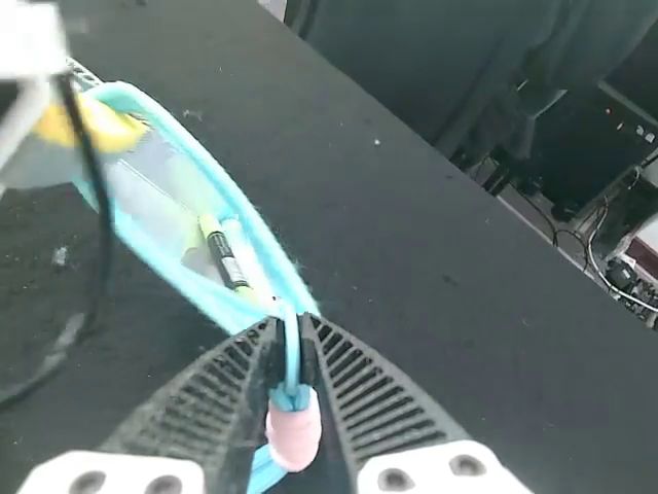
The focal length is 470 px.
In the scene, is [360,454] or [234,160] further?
[234,160]

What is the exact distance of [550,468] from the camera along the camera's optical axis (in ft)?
1.10

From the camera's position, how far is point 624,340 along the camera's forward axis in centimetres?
42.6

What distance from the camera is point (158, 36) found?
48.3 centimetres

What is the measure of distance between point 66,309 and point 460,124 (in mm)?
637

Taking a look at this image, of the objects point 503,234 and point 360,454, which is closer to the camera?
point 360,454

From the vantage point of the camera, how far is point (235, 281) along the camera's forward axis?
15.9 cm

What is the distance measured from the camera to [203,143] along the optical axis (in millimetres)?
418

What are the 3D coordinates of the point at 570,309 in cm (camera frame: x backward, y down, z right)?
(-42.9, 6.1, 22.6)

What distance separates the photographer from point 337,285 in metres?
0.37

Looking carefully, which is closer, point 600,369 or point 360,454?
point 360,454

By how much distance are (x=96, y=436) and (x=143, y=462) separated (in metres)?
0.23

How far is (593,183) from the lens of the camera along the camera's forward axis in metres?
1.44

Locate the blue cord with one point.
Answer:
(290,360)

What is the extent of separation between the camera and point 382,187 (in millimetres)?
451

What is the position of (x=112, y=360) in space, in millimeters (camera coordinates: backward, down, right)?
(-293, 74, -131)

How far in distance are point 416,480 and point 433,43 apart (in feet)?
2.27

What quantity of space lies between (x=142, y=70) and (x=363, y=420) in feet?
1.47
